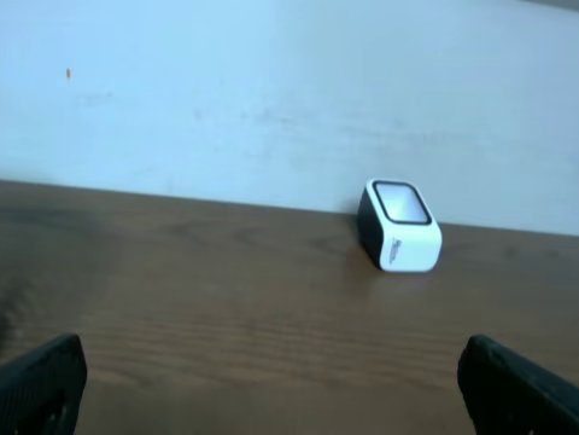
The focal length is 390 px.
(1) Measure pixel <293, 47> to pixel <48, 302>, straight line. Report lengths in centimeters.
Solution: roughly 44.0 cm
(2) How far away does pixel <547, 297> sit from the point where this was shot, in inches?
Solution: Depth: 22.0 in.
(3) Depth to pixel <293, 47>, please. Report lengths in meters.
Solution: Around 0.549 m.
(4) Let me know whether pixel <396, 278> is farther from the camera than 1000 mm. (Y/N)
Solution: N.
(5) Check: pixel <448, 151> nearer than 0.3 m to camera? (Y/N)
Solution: N.
